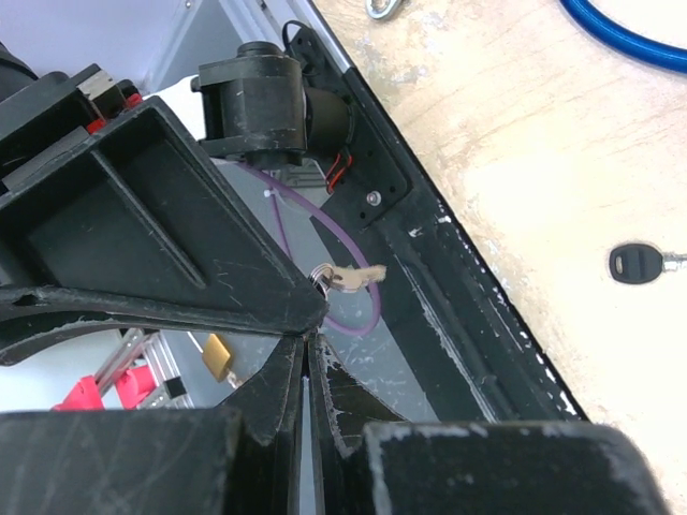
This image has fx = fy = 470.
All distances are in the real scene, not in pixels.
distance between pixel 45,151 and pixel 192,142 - 0.042 metres
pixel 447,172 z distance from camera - 0.394 metres
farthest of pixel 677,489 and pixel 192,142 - Pixel 677,489
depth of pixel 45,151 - 0.127 metres
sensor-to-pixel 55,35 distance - 0.523 metres
